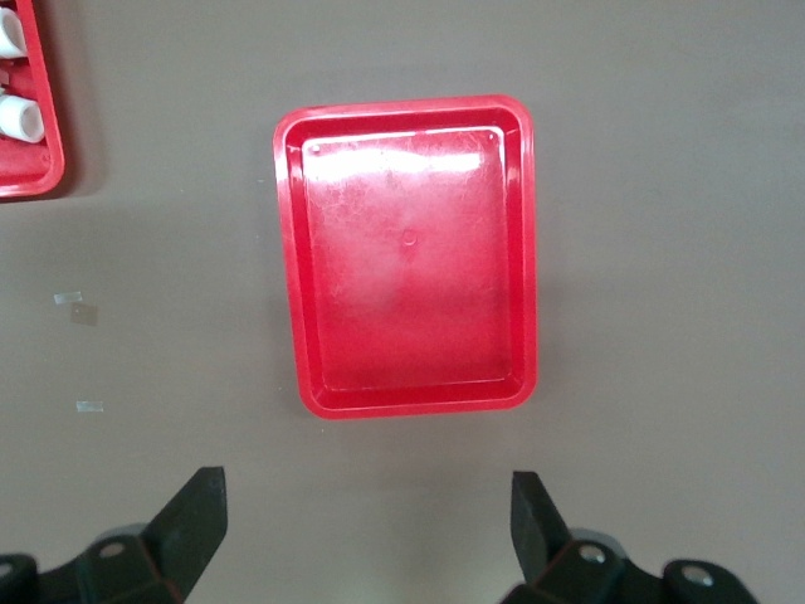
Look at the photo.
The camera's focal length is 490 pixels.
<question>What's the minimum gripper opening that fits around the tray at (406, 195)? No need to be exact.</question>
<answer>0.26 metres or so.</answer>
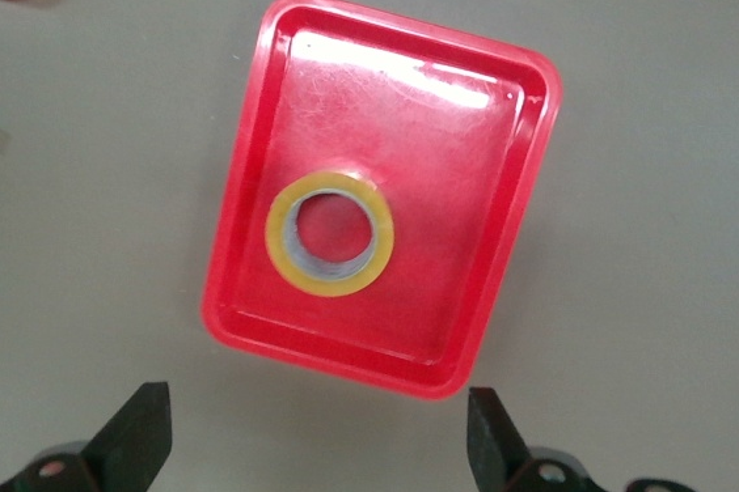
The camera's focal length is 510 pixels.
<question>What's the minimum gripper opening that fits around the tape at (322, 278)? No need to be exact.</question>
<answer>0.12 metres or so.</answer>
